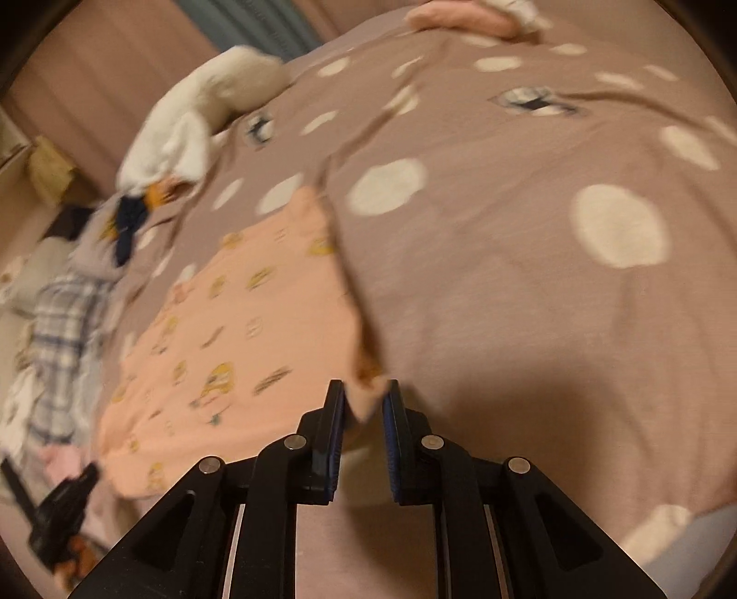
<question>At which pixel can you see any garment, and how far away, in inches?</question>
<answer>(239,313), 8.1 inches</answer>
<question>Say the depth of pixel (552,228).</question>
<answer>5.4 inches</answer>
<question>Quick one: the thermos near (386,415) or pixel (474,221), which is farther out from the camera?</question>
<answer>I don't see the thermos anywhere in the frame.</answer>
<question>Between pixel (310,438) and pixel (184,345), how far is it?</question>
<answer>8.3 inches</answer>
